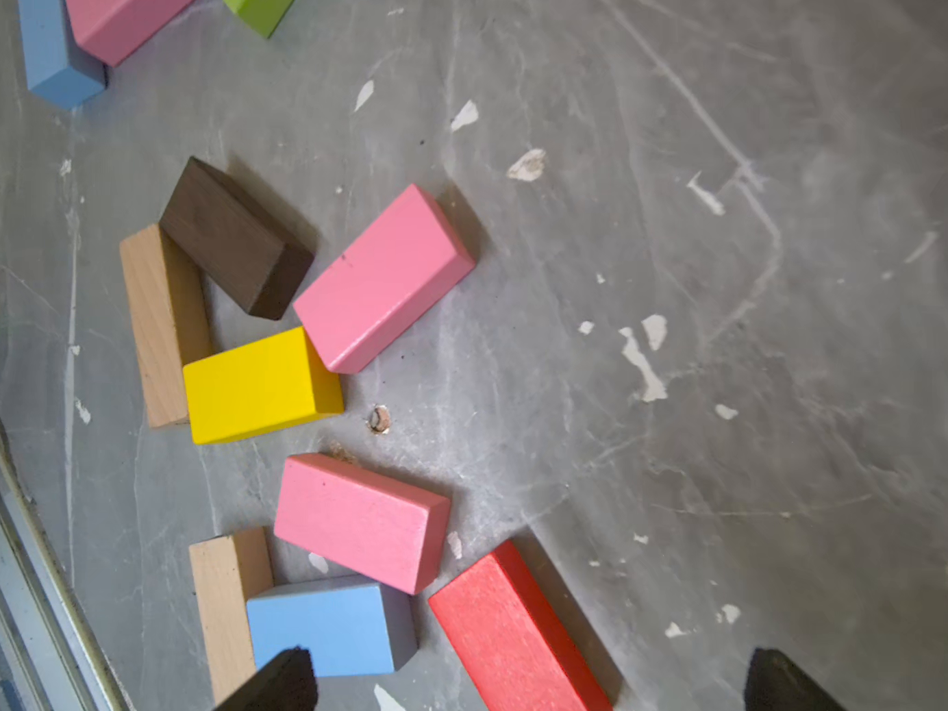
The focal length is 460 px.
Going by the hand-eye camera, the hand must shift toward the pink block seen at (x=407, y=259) up.
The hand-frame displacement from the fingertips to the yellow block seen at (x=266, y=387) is 0.096 m to the left, 0.018 m up and 0.095 m forward.
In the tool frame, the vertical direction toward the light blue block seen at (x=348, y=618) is down.
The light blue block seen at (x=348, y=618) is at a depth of 0.163 m.
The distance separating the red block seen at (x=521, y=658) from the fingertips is 0.053 m.
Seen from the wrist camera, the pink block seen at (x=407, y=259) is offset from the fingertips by 0.039 m to the left.
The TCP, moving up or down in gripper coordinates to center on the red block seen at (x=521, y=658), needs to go 0.041 m down.
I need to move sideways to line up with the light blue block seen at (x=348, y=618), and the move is 0.062 m to the left.
